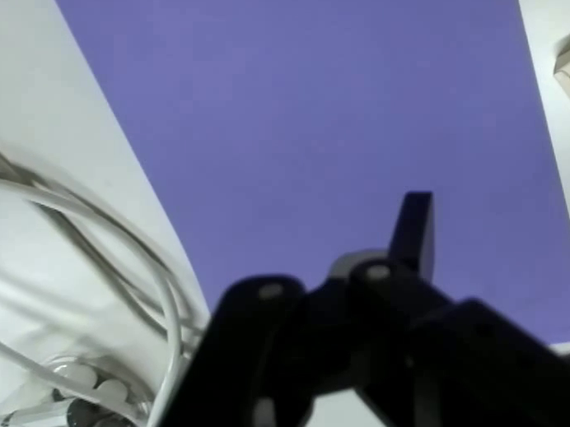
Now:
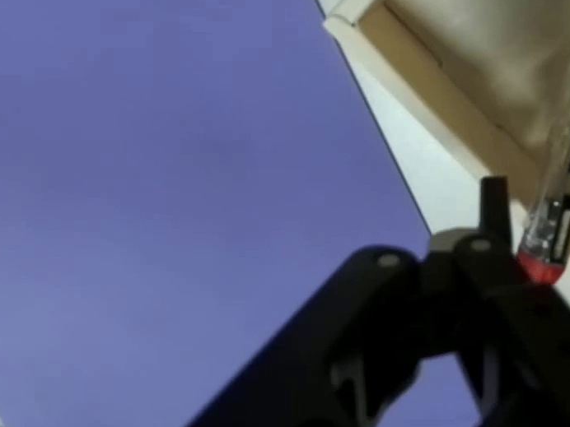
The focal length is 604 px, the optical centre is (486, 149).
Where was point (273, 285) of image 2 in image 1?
[450, 230]
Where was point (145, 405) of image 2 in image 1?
hidden
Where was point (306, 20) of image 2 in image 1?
[521, 68]
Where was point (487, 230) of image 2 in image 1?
on the gripper
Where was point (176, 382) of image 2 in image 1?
hidden
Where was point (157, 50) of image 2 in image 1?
[421, 76]
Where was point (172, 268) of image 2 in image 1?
[383, 214]
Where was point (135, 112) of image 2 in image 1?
[393, 111]
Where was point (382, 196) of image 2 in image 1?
[540, 176]
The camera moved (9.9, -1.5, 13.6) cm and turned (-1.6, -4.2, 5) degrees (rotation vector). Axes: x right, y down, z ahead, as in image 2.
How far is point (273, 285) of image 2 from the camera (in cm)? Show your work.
In image 1: (450, 230)
Lens distortion: small
With the camera's turn undone = (450, 230) rotated by (1.6, 4.2, -5) degrees = (501, 214)
Shift in x = 501 - 273 = 228 px
Pixels from centre = 501 - 486 = 15 px
Depth = (focal length · move right - pixels from centre · move ahead) / shift = (604 · 9.9 - 15 · 13.6) / 228 = (5979.6 - 204) / 228 = 5775.6 / 228 = 25.3 cm
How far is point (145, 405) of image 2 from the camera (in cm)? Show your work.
In image 1: hidden, so can't triangulate
Depth by eye ≈ 29.8 cm
